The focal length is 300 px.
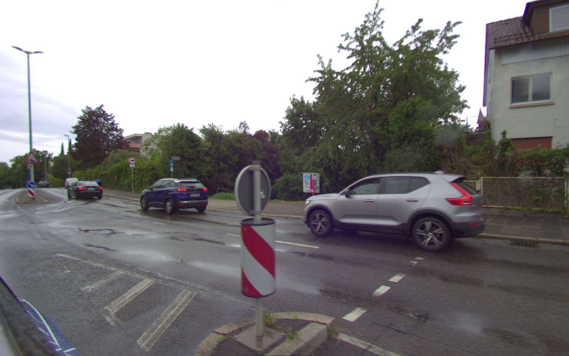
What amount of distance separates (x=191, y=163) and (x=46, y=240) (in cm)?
1916

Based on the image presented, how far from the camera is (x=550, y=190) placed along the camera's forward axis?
9.25 m

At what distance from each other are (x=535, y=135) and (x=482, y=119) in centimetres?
639

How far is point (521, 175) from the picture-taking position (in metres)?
9.84

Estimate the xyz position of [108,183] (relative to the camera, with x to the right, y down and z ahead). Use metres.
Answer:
(-23.23, 0.90, 40.03)

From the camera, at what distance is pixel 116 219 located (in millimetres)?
11775

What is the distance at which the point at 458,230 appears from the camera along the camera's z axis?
573cm

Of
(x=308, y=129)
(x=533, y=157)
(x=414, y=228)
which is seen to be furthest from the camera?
(x=308, y=129)

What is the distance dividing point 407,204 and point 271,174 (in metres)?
33.3

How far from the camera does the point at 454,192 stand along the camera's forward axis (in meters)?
5.86

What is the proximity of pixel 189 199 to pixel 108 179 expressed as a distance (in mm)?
31851

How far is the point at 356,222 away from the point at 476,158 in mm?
6904

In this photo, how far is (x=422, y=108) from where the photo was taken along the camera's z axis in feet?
40.6

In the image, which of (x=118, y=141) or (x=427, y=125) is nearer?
(x=427, y=125)

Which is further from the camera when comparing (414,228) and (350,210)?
(350,210)

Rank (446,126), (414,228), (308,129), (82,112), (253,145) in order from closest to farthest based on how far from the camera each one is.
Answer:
(414,228) < (446,126) < (308,129) < (253,145) < (82,112)

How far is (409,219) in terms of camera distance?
6298 millimetres

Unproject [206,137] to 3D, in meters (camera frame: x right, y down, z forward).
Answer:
(-7.91, -4.11, 31.70)

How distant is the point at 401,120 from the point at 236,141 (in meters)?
20.3

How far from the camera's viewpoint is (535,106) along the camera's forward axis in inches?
540

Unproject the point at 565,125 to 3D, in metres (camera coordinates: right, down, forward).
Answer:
(12.68, -2.24, 13.15)

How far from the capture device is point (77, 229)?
957 centimetres

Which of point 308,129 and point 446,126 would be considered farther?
point 308,129
